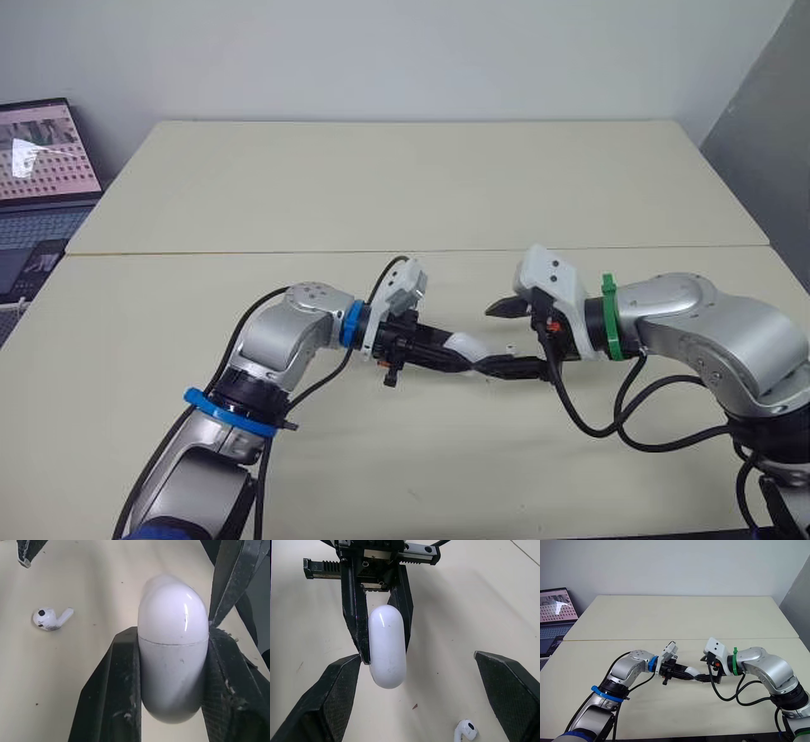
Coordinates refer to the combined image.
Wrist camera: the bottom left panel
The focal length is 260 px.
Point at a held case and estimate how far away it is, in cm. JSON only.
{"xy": [172, 653], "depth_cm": 6.8}
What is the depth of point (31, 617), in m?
0.183
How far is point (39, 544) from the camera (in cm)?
9.9
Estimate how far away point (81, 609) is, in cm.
20.5
